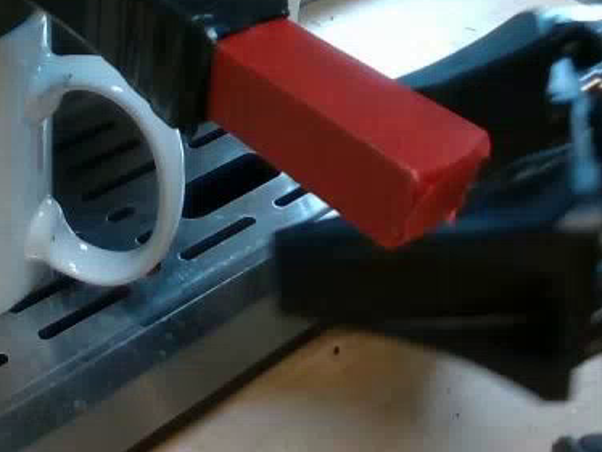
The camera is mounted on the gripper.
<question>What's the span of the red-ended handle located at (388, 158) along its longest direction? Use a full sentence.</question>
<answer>The overall length of the red-ended handle located at (388, 158) works out to 4.9 cm.</answer>
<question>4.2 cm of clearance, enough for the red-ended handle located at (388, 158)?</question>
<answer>yes</answer>
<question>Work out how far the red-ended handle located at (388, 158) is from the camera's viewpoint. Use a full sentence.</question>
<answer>The camera sees the red-ended handle located at (388, 158) at a depth of 15.0 cm.</answer>
